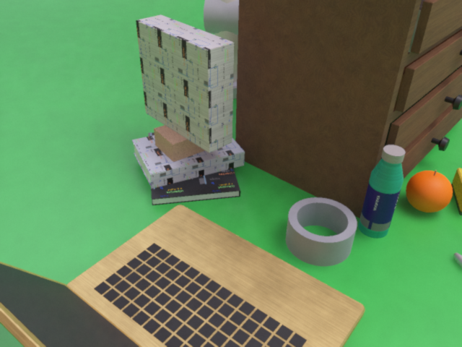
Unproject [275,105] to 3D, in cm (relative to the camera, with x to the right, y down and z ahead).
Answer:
(7.6, -11.5, 74.9)

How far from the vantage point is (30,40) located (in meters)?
1.420

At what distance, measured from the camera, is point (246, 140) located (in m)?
0.835

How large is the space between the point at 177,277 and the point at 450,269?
0.396m

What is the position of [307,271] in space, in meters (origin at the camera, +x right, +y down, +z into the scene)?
(0.111, 0.142, 0.635)

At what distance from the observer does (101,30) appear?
150.8cm

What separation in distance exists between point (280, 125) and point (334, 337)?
1.198 feet

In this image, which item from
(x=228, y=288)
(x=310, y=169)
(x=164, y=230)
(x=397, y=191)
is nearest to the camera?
(x=228, y=288)

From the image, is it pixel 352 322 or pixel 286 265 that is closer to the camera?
pixel 352 322

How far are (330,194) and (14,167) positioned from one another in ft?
1.946

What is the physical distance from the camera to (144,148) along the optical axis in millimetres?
815

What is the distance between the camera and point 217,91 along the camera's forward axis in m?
0.684

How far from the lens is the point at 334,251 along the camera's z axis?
0.627 m

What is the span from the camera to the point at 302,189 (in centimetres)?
79.1

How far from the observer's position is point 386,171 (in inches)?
24.78

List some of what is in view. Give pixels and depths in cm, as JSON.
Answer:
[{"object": "bottle", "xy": [382, 193], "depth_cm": 64.3}]

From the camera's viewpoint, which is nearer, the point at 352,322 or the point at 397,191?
the point at 352,322

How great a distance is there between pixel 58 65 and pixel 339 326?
1.067 metres
